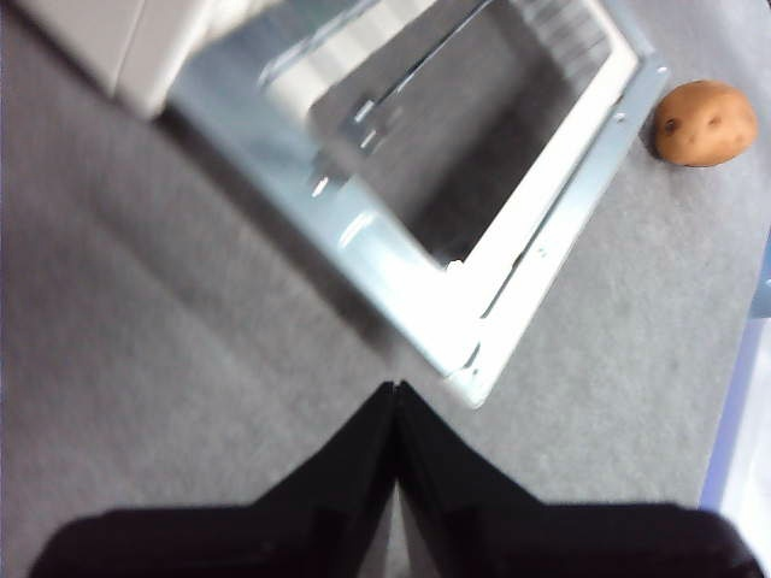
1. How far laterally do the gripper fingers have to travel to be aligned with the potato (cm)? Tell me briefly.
Close to 22.0 cm right.
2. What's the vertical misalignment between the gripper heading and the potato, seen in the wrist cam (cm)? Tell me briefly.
4.7 cm up in the wrist view.
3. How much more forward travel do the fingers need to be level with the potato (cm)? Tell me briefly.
About 30.4 cm along the axis.
